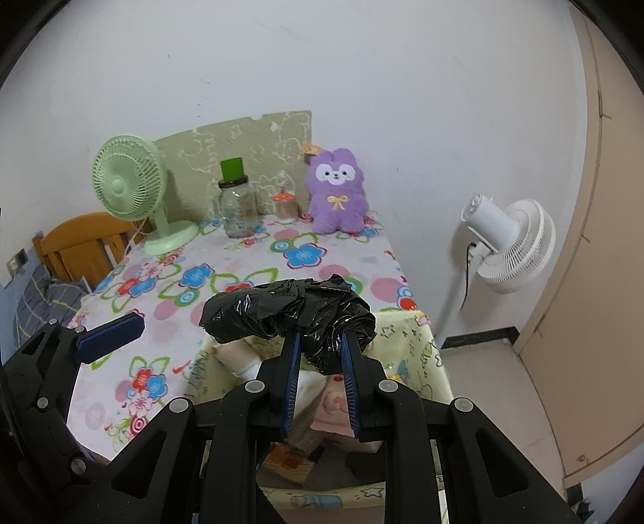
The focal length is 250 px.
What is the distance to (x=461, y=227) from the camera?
69.8cm

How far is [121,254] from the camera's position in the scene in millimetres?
701

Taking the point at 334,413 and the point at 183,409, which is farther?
the point at 334,413

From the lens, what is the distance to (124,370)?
261 millimetres

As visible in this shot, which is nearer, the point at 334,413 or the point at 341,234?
the point at 334,413

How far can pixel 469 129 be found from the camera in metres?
0.513

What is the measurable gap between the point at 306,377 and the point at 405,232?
0.636m

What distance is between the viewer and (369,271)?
43.1cm

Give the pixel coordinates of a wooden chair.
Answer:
[80, 242]

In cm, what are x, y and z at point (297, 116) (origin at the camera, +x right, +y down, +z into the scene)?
(-5.7, -39.8, 52.5)

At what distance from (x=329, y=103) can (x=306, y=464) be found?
2.215 ft

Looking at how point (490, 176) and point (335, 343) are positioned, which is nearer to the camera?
point (335, 343)

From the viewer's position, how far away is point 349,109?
0.514 metres

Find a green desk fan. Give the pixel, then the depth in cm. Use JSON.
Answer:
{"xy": [133, 189], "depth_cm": 39.6}

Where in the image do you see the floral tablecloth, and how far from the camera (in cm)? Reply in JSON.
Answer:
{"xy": [225, 282], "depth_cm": 42.3}

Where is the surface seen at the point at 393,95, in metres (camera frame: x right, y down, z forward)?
(0.185, -0.455, 0.484)

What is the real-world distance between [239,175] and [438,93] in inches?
21.76

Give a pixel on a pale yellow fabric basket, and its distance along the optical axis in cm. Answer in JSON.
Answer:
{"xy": [418, 342], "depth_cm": 19.8}

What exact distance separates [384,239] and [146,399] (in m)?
0.525

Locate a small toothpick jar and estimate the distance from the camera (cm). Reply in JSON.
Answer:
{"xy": [285, 208], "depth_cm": 58.7}

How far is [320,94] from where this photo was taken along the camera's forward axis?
492 mm

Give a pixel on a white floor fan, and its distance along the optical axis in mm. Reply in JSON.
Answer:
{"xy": [511, 242], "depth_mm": 492}

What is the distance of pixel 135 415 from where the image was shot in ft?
0.682
